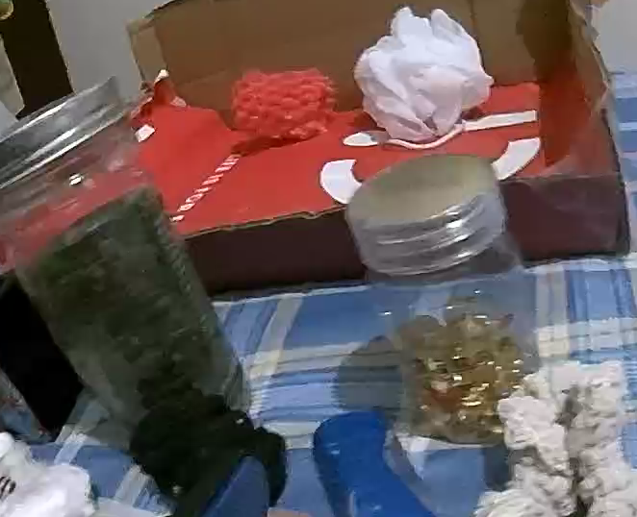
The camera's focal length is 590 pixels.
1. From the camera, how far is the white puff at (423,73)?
14.7 inches.
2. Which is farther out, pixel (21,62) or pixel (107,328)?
Pixel (21,62).
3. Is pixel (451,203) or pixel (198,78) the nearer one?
Pixel (451,203).
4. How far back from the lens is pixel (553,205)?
8.3 inches.
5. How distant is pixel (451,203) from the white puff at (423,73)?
10.2 inches.
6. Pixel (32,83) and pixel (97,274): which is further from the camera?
Pixel (32,83).
